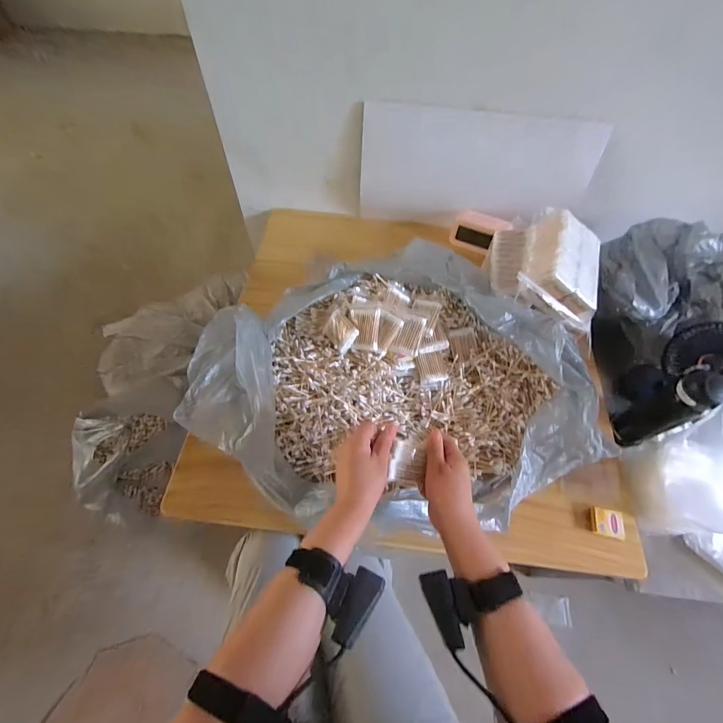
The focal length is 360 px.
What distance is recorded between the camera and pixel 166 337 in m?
1.28

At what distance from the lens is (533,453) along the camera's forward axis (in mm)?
581

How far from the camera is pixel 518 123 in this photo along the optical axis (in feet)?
2.62

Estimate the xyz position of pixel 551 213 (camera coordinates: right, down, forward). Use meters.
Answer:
(0.390, -0.304, 0.738)

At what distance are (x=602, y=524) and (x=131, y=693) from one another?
1224 mm

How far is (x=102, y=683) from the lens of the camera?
91.6cm

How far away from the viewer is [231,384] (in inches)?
23.78

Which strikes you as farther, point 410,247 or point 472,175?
point 472,175

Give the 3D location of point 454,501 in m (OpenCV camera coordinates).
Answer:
(0.113, 0.170, 0.435)

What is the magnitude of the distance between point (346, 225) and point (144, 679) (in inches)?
53.88

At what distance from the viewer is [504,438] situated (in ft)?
2.11

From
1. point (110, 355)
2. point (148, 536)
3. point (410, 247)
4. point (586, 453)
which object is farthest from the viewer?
point (110, 355)

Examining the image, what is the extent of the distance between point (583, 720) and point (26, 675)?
1173 millimetres

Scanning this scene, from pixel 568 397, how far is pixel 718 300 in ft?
1.45

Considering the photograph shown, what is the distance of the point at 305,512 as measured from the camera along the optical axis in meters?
0.53

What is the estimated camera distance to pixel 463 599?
14.70 inches

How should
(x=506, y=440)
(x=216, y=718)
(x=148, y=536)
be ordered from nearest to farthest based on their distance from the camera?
(x=216, y=718) < (x=506, y=440) < (x=148, y=536)

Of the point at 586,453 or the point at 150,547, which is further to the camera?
the point at 150,547

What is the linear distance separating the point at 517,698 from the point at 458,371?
1.507ft

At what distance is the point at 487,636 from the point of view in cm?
35.4

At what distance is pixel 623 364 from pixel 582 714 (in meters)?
0.71

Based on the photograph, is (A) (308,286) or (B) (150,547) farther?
(B) (150,547)

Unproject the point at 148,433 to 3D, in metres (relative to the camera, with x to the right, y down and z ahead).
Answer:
(-0.576, 0.193, 0.969)
